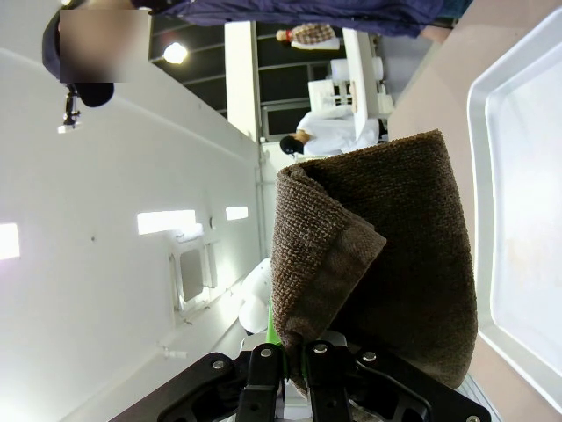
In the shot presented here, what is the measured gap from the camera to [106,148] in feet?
7.026

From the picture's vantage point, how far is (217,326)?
3717 millimetres

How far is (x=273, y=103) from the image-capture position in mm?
5683

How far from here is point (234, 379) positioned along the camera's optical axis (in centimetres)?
9.2

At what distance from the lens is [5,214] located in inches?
49.07

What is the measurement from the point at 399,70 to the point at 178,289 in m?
3.332

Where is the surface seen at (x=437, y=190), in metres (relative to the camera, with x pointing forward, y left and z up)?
(0.110, -0.059, 0.010)

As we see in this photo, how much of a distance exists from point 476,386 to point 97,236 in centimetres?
225.7

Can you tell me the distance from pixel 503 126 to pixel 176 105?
3.432 m

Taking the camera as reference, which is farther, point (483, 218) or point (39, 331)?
point (39, 331)

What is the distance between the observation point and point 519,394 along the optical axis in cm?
27.8

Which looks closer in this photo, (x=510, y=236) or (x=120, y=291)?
(x=510, y=236)

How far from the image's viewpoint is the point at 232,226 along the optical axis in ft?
14.986

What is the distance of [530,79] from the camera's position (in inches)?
9.82

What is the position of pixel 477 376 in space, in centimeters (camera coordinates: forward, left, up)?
(41.6, -32.8, -26.5)

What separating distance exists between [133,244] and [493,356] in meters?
2.515

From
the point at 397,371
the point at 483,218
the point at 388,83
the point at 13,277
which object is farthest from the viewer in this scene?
the point at 388,83

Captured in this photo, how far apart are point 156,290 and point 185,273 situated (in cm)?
54.1

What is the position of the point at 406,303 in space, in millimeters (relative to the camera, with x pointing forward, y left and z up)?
(117, -49, -34)

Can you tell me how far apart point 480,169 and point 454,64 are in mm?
210

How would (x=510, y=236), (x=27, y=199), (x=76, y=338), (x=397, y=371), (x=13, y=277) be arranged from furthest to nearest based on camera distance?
(x=76, y=338), (x=27, y=199), (x=13, y=277), (x=510, y=236), (x=397, y=371)

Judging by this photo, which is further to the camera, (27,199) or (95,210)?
(95,210)

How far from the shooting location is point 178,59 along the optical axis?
476.9 centimetres
